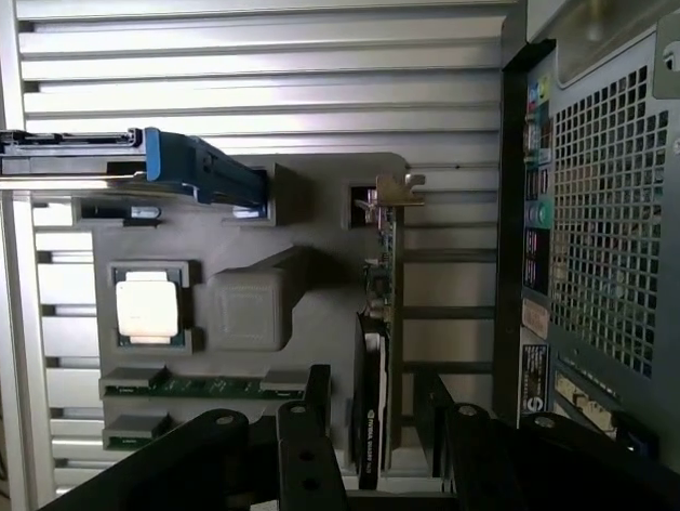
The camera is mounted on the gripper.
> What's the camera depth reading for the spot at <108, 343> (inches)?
11.8 inches
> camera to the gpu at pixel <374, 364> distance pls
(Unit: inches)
8.6 inches
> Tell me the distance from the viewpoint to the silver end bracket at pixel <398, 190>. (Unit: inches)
6.4 inches
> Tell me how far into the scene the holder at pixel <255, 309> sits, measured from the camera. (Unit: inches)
6.0 inches
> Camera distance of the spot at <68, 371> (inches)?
12.4 inches
